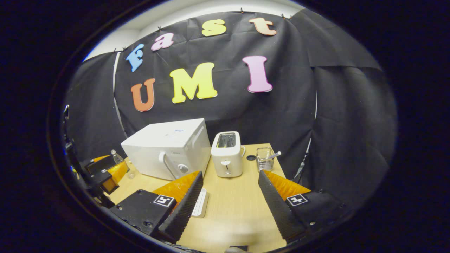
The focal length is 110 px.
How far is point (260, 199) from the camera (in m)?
0.33
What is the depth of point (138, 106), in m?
0.78
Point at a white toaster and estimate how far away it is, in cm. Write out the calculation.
Location: (225, 148)
Edges: (211, 155), (240, 153)
Size in the image = sqrt((240 - 211)^2 + (155 - 153)^2) = 29 px
Physical size: about 11.4 cm
Depth = focal length * physical size / size in the image = 110 * 11.4 / 29 = 43.2 cm
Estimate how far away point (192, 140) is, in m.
0.43
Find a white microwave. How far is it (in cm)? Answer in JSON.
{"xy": [167, 148], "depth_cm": 35.4}
